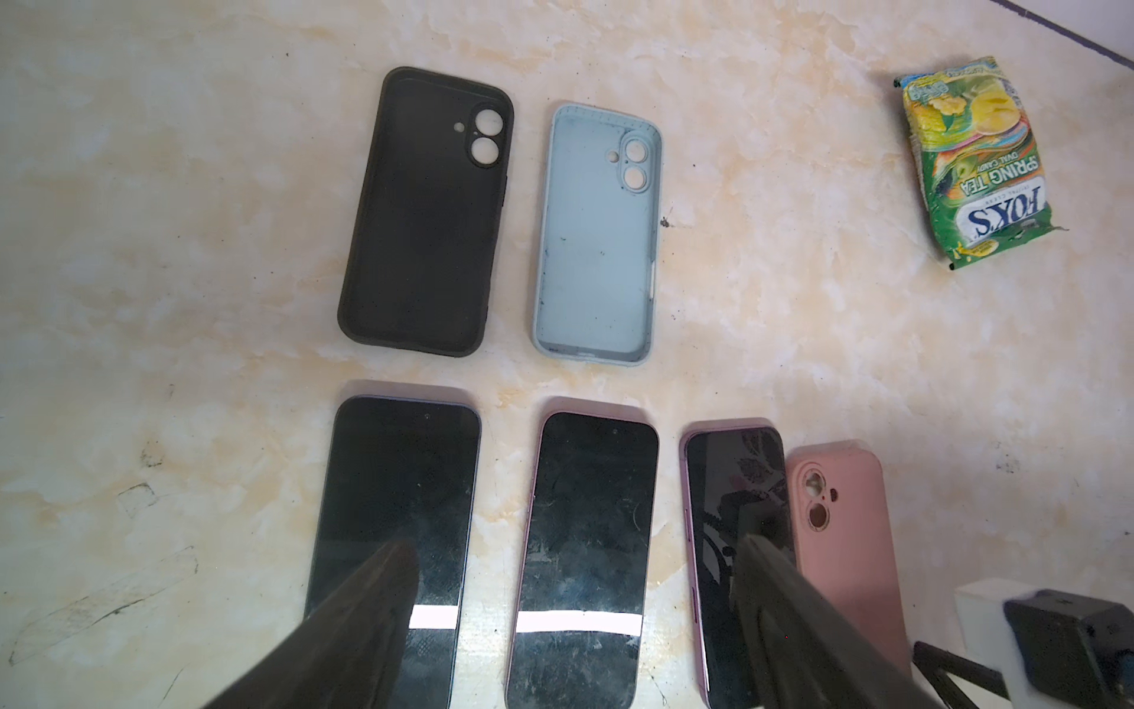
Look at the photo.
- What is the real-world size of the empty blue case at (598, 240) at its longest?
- 15.6 centimetres
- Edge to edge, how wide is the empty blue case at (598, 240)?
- 7.6 centimetres
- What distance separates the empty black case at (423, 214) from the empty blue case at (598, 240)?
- 10.5 centimetres
